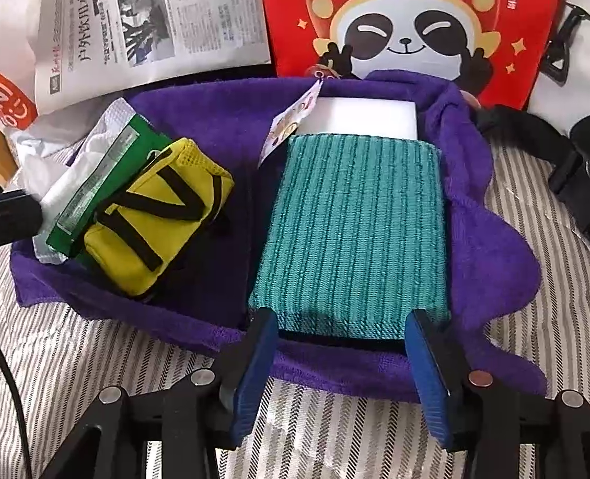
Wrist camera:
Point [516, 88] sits 19.5 centimeters from the camera.
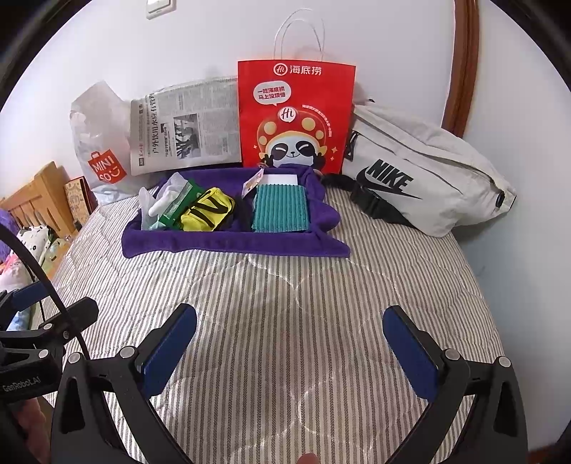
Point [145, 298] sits 27.3 centimeters from the camera.
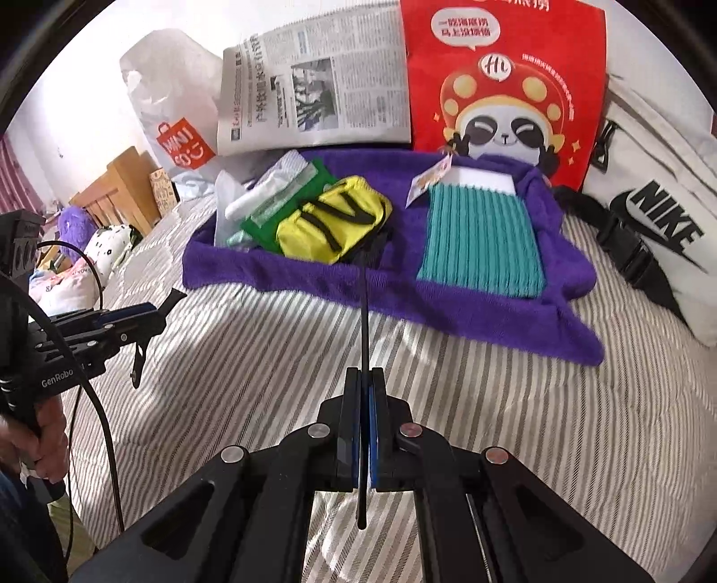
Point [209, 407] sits 17.6 centimeters from the camera.
